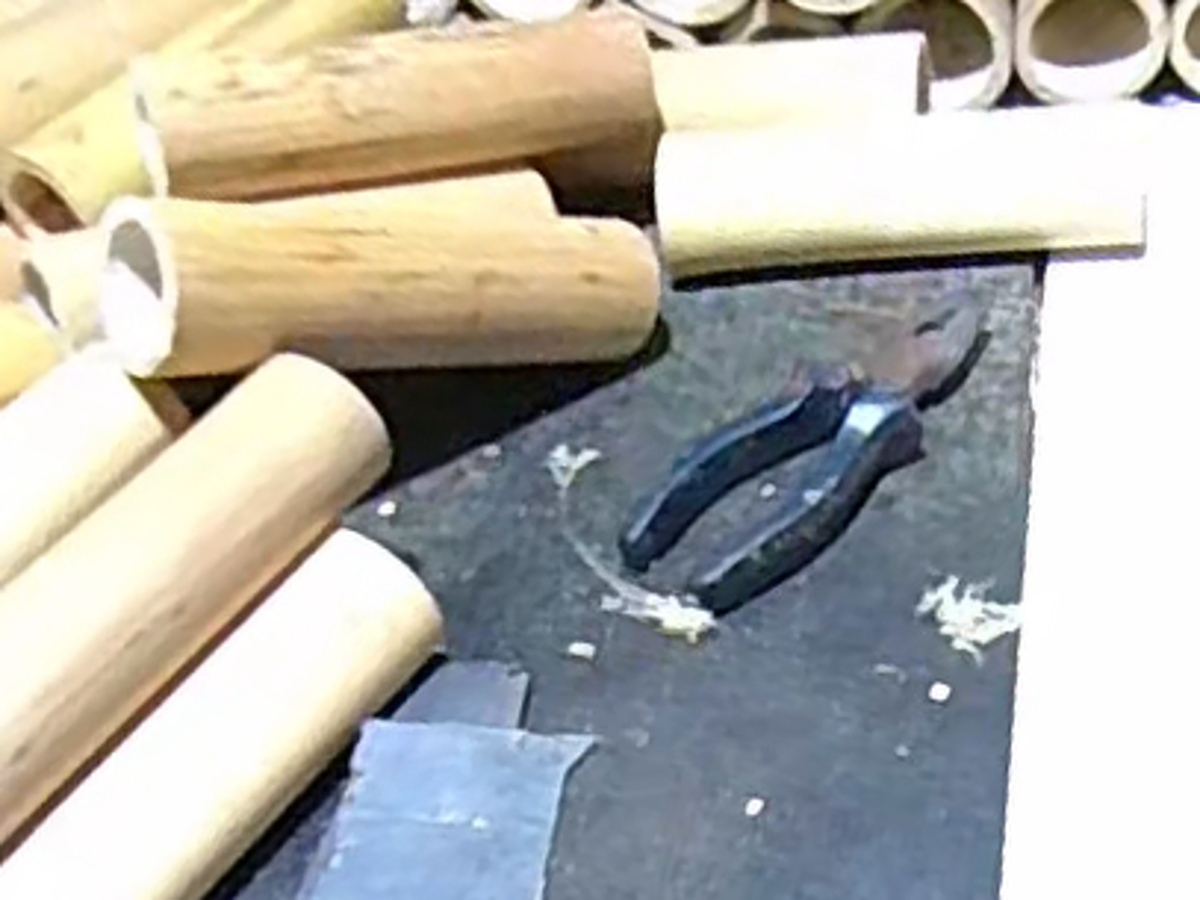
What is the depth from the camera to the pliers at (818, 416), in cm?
55.1
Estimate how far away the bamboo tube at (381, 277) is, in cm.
53.9
